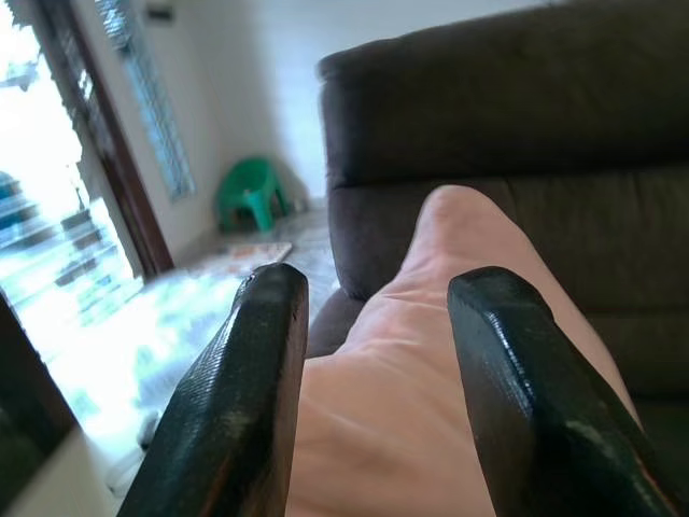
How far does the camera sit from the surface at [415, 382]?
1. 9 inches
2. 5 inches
1.
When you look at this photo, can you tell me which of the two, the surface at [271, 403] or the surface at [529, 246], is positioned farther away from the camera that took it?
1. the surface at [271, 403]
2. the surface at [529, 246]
2.
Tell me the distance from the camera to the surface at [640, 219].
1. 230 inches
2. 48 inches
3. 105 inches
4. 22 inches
4.
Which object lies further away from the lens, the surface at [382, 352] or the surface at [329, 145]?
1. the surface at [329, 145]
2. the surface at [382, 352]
1.
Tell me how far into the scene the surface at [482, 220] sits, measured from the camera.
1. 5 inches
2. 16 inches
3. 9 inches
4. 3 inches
2.
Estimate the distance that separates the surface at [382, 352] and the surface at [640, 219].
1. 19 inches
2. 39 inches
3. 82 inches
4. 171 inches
1.
